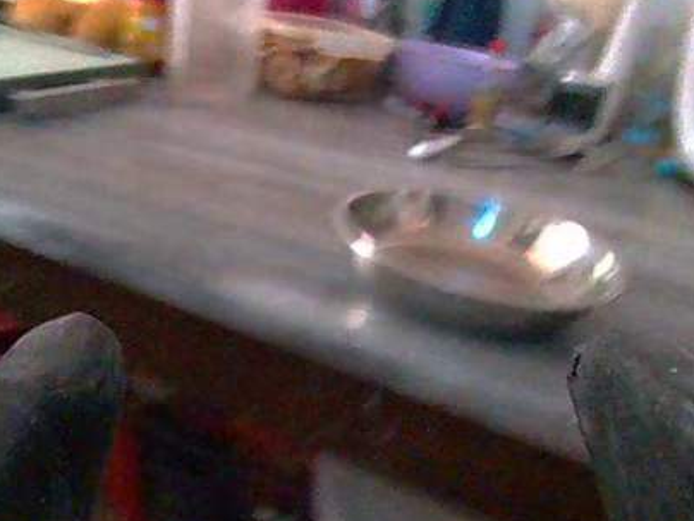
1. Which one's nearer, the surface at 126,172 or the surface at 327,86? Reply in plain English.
I'd say the surface at 126,172.
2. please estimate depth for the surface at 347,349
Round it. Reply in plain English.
0.29 meters from the camera.
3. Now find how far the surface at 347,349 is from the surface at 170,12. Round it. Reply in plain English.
About 0.49 meters.
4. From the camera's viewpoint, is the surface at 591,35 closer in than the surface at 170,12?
No.
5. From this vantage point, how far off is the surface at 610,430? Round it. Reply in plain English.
Looks like 0.09 meters.
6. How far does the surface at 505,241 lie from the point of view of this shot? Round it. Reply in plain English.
The depth is 0.39 meters.
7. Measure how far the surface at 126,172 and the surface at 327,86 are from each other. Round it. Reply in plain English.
~0.36 meters
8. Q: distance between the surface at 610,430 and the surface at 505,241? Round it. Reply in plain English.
Roughly 0.30 meters.
